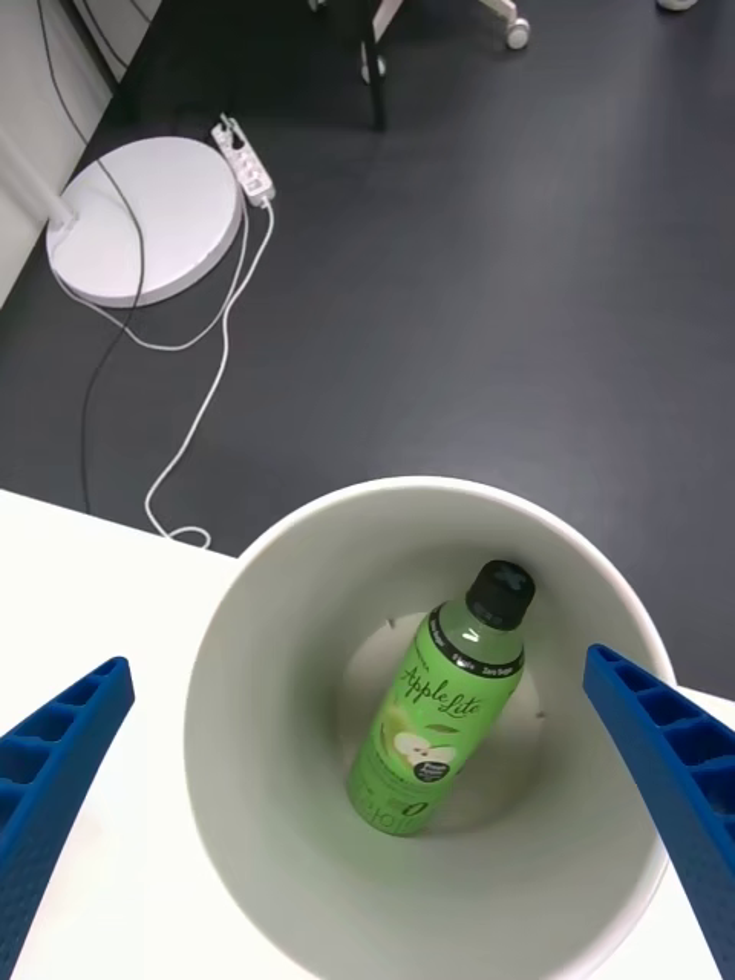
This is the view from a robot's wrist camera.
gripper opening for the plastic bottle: 6.0 cm
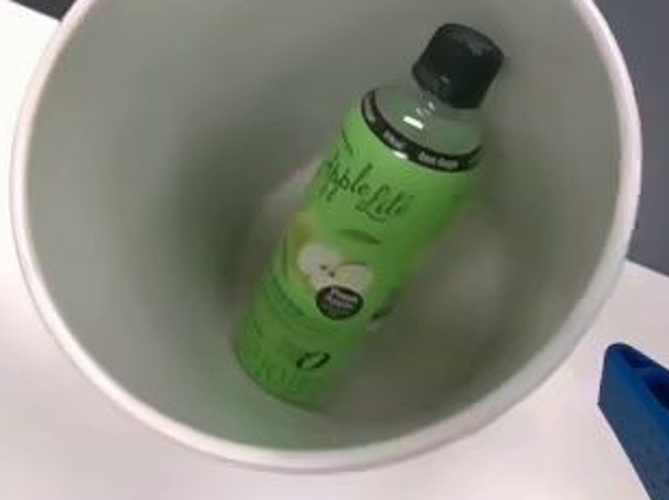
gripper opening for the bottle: 6.1 cm
